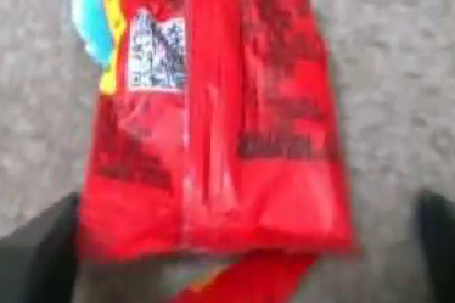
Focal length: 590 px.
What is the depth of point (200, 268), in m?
0.127
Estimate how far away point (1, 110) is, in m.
0.139
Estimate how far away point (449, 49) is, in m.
0.133
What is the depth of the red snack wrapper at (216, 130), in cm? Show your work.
Real span ~ 5.1 cm
Edges: (92, 149), (334, 114)
Apparent span = sqrt((334 - 92)**2 + (149 - 114)**2) = 245 px
Distance from the camera = focal length * real span / apparent span = 590 * 5.1 / 245 = 12.3 cm
